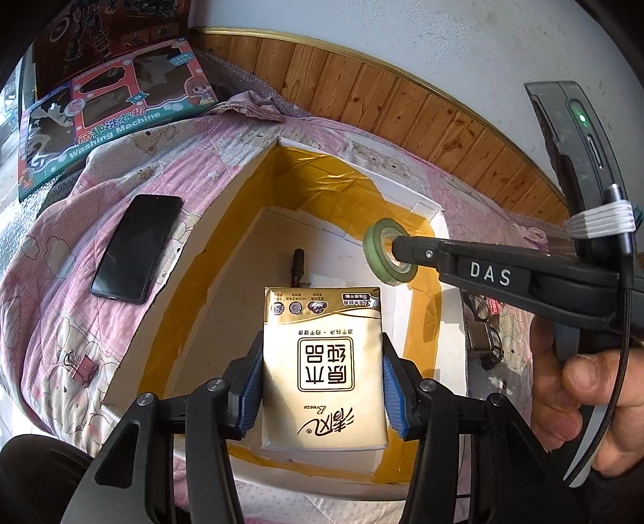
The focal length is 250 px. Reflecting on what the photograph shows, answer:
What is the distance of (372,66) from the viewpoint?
447mm

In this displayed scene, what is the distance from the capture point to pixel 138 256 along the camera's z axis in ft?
0.808

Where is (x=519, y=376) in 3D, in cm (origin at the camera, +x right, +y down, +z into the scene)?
(36.8, 19.2, 32.2)

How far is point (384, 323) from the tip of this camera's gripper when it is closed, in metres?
0.197

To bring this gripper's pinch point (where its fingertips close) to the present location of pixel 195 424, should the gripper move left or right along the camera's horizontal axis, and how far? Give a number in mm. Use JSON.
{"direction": "left", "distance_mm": 37}

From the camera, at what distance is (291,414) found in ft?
0.283

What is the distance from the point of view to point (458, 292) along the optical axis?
19.8cm

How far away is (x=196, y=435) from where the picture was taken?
0.165ft

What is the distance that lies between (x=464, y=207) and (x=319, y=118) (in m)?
0.467

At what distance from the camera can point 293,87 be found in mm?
527

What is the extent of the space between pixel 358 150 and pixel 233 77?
1.352 feet

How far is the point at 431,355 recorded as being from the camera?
0.203m

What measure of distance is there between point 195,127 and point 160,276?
349 mm

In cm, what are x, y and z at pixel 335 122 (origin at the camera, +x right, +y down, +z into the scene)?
(3.6, -40.8, 58.1)

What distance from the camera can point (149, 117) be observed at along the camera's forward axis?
0.324 metres

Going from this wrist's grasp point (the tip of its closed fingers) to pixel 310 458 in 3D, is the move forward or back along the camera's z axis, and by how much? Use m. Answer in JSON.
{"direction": "forward", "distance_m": 0.063}

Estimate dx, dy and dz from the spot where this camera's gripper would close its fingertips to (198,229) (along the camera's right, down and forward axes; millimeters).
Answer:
(-93, -67, 38)

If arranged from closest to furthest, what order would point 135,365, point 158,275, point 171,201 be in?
point 135,365 → point 158,275 → point 171,201

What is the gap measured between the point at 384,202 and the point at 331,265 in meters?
0.110

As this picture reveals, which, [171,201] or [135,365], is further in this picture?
[171,201]

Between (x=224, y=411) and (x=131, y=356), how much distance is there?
0.302 ft

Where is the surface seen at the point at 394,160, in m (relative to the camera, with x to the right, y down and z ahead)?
(0.192, -0.300, 0.590)

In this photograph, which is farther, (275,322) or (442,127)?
(442,127)

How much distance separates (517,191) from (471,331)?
650mm

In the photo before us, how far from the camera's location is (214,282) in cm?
24.4

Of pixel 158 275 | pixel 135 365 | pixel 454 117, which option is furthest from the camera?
pixel 454 117

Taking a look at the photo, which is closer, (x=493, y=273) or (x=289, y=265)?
(x=493, y=273)
